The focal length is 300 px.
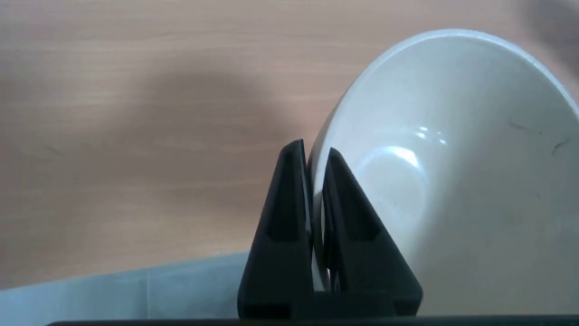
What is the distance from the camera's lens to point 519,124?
0.160 m

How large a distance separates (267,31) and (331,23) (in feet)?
0.301

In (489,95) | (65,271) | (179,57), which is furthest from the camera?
(179,57)

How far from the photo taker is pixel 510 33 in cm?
47.9

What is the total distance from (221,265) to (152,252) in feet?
0.202

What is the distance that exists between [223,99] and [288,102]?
0.072m

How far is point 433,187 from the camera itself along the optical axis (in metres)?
0.188

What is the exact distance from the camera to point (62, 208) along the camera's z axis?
25.0cm

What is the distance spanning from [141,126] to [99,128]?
37 millimetres

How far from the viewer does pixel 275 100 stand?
1.101 ft

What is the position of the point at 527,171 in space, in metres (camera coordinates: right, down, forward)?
(0.134, 0.002, 0.165)

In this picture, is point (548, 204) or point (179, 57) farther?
point (179, 57)

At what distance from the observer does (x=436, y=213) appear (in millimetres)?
188

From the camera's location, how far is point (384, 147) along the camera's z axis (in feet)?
0.588

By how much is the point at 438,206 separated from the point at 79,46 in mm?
361

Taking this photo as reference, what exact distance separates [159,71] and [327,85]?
18.8 cm

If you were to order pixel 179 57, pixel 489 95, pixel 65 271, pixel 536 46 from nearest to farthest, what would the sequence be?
pixel 489 95, pixel 65 271, pixel 179 57, pixel 536 46

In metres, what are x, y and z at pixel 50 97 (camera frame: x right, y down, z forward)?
(-0.229, -0.067, 0.279)

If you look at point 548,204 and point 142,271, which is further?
point 142,271

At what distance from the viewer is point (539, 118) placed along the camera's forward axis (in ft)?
0.503

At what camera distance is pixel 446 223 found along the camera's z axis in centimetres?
18.6

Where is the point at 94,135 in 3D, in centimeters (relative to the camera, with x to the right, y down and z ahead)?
(-18.6, -3.0, 27.9)

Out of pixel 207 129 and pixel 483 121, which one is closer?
pixel 483 121
